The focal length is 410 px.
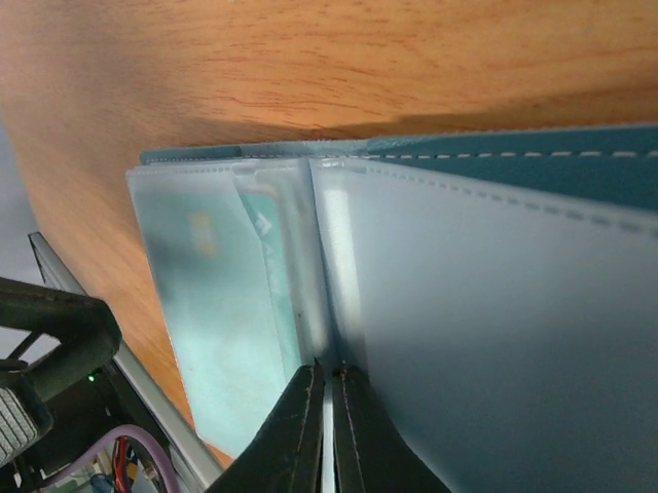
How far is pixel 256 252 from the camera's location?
0.090m

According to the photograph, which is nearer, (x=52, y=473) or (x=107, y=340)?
(x=107, y=340)

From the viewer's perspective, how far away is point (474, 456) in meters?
0.072

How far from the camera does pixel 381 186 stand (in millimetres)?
69

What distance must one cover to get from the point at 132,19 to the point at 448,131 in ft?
0.384

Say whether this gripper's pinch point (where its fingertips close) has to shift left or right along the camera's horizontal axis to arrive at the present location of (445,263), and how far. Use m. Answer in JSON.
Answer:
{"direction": "right", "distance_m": 0.018}

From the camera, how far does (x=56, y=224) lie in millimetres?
357

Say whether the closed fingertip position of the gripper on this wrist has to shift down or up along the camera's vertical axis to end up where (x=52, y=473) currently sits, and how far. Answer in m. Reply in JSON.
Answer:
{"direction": "down", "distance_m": 0.138}

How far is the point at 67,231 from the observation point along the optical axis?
12.92 inches

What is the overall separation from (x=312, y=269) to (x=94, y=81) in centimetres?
14.9

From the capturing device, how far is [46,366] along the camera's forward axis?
0.111m

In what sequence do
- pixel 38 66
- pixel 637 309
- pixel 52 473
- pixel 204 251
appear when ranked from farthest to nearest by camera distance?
1. pixel 52 473
2. pixel 38 66
3. pixel 204 251
4. pixel 637 309

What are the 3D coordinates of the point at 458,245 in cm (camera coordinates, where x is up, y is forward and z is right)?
(0.0, 6.1, 2.0)

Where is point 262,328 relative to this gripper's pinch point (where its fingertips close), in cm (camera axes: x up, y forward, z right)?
(1.4, 0.1, -1.6)

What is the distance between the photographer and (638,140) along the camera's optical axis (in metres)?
0.044

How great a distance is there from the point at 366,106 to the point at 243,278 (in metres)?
0.049

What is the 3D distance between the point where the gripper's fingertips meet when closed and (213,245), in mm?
44

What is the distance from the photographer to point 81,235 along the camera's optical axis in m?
0.288

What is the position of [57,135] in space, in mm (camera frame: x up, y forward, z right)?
(69, 253, -170)

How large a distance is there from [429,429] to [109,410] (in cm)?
31.6

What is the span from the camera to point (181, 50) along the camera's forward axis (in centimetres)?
11.0

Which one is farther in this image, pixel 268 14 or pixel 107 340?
pixel 107 340

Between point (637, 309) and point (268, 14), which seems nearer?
point (637, 309)

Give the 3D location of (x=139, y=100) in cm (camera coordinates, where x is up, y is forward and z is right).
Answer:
(5.1, 14.2, -6.6)

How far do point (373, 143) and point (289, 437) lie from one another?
0.165 ft

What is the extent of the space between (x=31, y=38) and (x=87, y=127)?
8.2cm

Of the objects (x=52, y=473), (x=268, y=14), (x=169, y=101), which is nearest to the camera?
(x=268, y=14)
